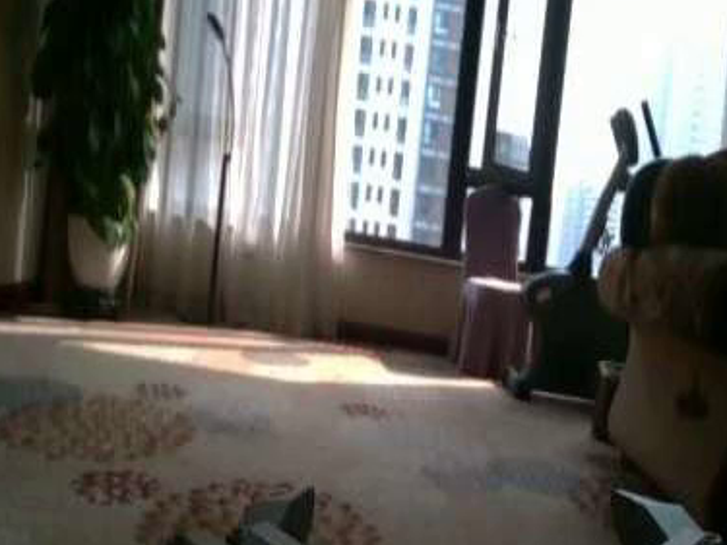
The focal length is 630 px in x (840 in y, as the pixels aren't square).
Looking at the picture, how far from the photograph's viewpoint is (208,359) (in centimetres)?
309.1

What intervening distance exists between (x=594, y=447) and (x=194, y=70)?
2993mm

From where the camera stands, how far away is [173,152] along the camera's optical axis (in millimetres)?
4167

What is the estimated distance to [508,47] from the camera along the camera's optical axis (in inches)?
164.89

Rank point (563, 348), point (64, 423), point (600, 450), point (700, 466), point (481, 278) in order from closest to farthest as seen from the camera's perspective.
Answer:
point (700, 466) < point (64, 423) < point (600, 450) < point (563, 348) < point (481, 278)

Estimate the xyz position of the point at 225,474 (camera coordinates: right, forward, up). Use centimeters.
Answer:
(-38.3, 181.0, -42.6)

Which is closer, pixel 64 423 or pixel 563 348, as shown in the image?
pixel 64 423

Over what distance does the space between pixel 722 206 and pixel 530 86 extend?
225.7 cm

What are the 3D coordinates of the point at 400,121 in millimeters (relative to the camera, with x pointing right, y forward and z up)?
(258, 4305, 769)

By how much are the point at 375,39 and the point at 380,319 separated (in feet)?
4.65

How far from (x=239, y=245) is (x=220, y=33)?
966 millimetres

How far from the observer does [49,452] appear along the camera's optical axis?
180.0cm

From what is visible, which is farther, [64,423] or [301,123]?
[301,123]

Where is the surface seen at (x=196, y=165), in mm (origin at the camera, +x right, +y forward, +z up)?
(-1047, 4160, 506)

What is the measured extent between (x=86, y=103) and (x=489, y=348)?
91.74 inches

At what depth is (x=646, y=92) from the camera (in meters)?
4.17

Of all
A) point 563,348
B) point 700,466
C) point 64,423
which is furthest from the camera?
point 563,348

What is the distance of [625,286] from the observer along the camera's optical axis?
2126 millimetres

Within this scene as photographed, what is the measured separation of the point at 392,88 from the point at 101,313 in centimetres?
208.4

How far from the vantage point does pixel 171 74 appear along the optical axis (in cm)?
415.2

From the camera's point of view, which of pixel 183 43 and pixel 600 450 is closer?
pixel 600 450

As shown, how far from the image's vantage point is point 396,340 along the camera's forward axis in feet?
13.56

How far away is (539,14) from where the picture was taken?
4200 millimetres
